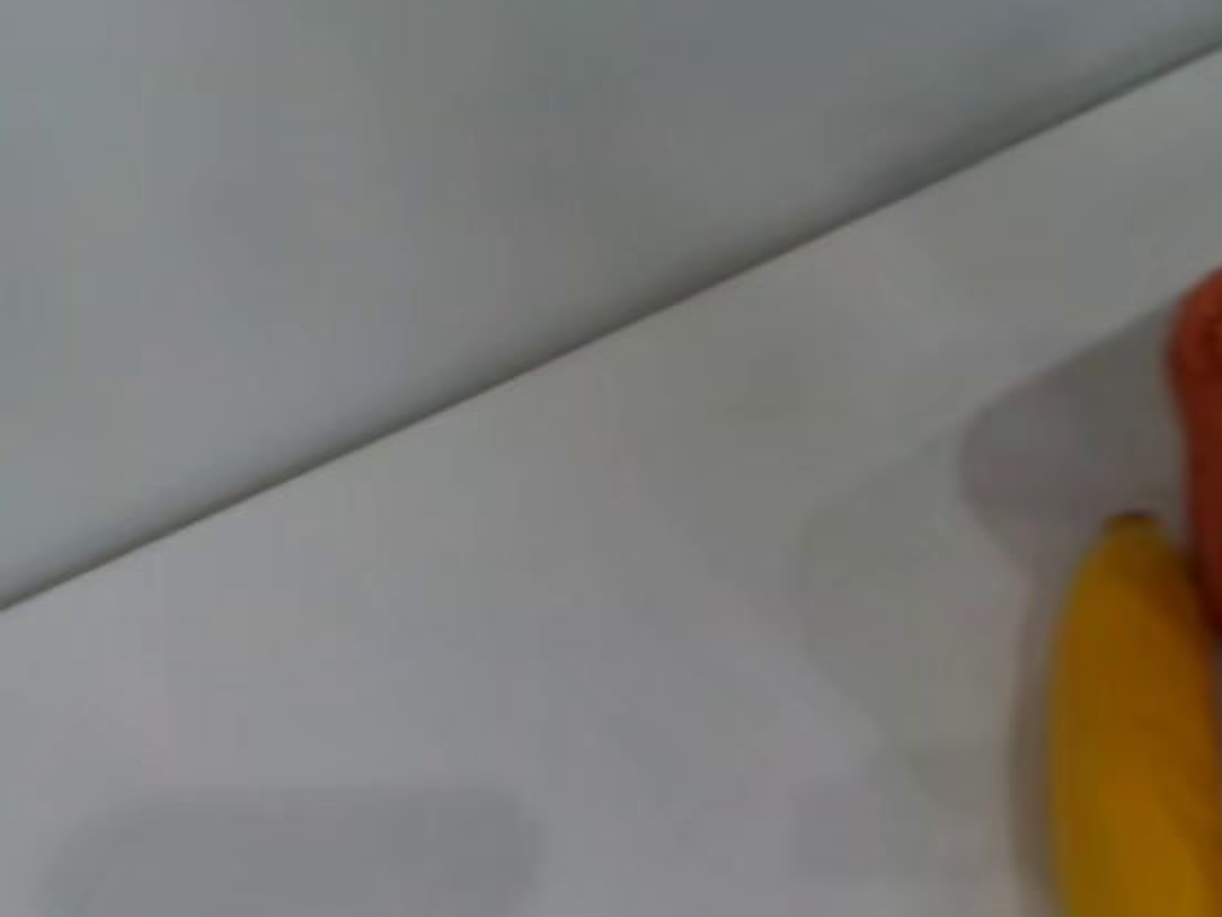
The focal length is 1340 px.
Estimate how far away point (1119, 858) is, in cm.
30.4
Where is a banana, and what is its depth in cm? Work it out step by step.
Location: (1138, 794)
Edge pixels: (1048, 798), (1221, 761)
Span in the image = sqrt((1221 - 1048)**2 + (798 - 761)**2) = 177 px
True span ~ 4.1 cm
Distance = focal length * true span / span in the image = 1340 * 4.1 / 177 = 31.0 cm
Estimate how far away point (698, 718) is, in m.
0.348
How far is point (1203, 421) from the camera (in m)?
0.299
